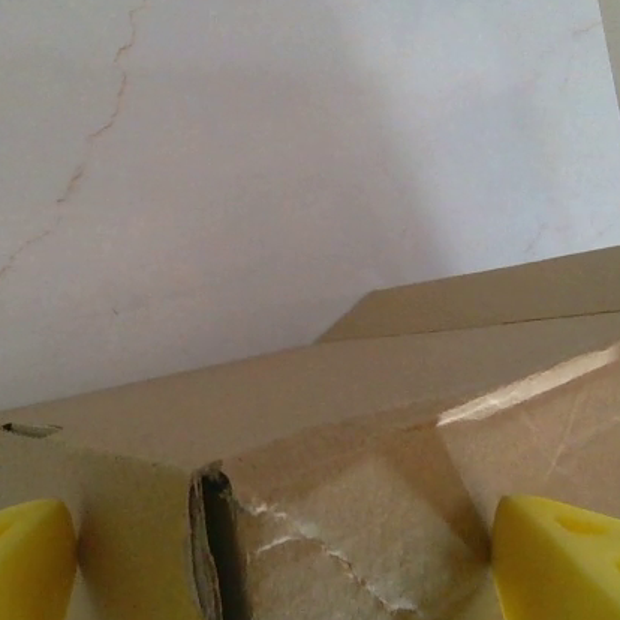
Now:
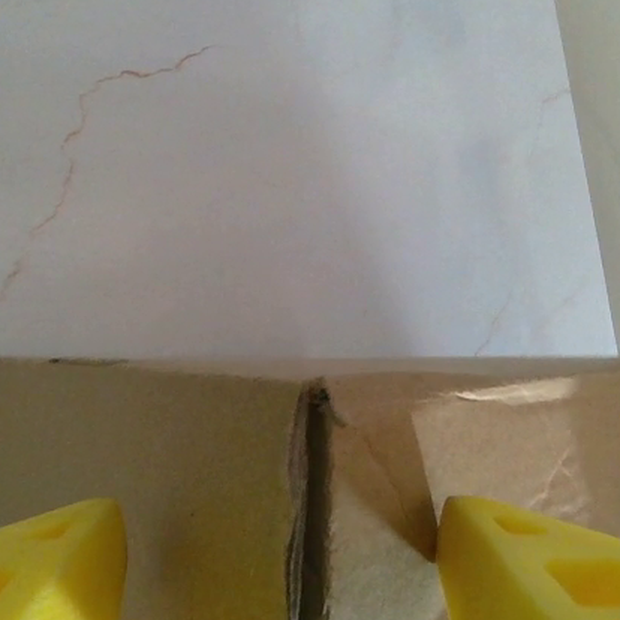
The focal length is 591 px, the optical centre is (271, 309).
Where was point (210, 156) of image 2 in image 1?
[252, 75]
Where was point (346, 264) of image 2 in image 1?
[385, 185]
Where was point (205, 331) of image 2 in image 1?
[254, 242]
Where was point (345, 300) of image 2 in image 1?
[384, 220]
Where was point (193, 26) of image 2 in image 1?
out of view
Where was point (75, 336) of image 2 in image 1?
[134, 239]
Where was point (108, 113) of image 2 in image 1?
[155, 30]
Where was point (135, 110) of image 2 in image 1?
[180, 28]
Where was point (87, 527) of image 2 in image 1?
on the gripper
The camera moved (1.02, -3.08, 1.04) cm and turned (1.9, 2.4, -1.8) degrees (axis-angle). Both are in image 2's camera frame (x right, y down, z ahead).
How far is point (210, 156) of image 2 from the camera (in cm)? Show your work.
Match in image 1: (252, 75)
Lens distortion: small
With the camera's turn undone = (252, 75) rotated by (-1.9, -2.4, 1.8) degrees = (235, 96)
Parallax in y = 96 - 156 = -60 px
Pixels from centre = 96 - 309 = -213 px
Depth = (focal length * move down - pixels from centre * move ahead) / parallax = (591 * (-3.08) - (-213) * 1.04) / (-60) = (-1820.28 - (-221.52)) / (-60) = -1598.76 / (-60) = 26.6 cm
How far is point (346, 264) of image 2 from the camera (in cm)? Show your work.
Match in image 1: (385, 185)
Lens distortion: small
With the camera's turn undone = (385, 185) rotated by (-1.9, -2.4, 1.8) degrees = (362, 209)
Parallax in y = 209 - 264 = -55 px
Pixels from centre = 209 - 309 = -100 px
Depth = (focal length * move down - pixels from centre * move ahead) / parallax = (591 * (-3.08) - (-100) * 1.04) / (-55) = (-1820.28 - (-104)) / (-55) = -1716.28 / (-55) = 31.2 cm
